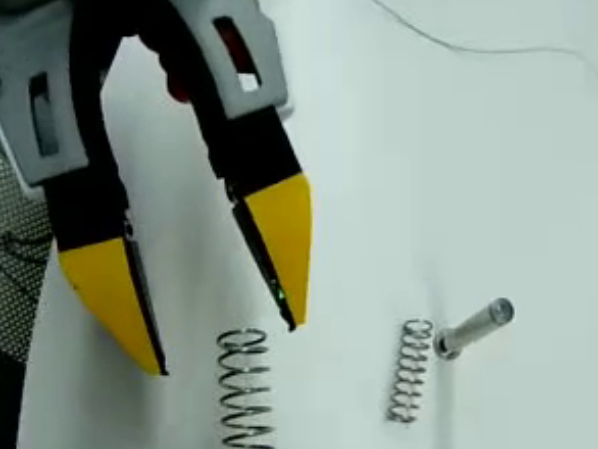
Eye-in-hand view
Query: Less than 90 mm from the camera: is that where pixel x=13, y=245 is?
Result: No
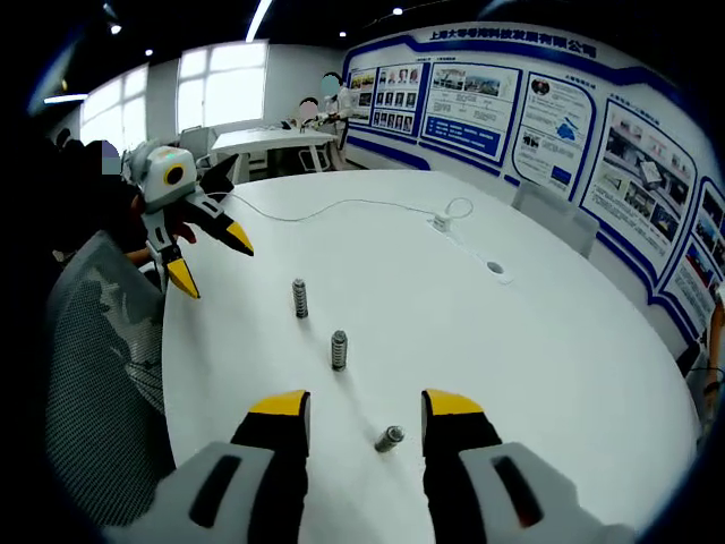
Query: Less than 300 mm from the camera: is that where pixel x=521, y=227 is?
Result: No
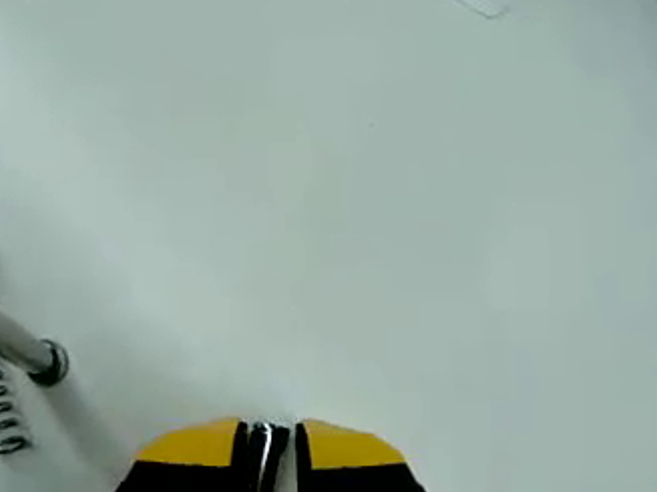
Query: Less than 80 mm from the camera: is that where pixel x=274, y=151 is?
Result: No
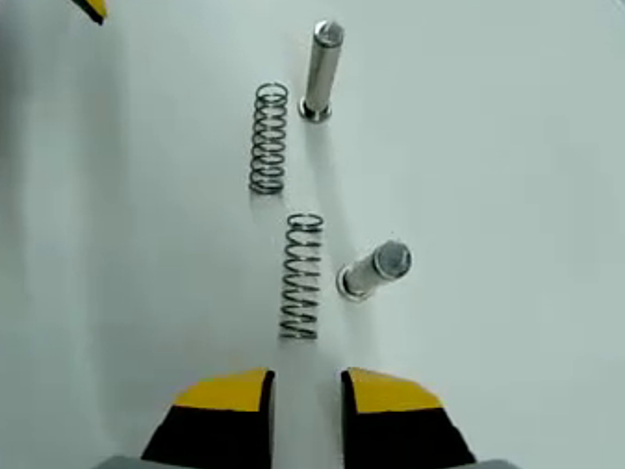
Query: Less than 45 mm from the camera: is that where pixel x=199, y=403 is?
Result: No
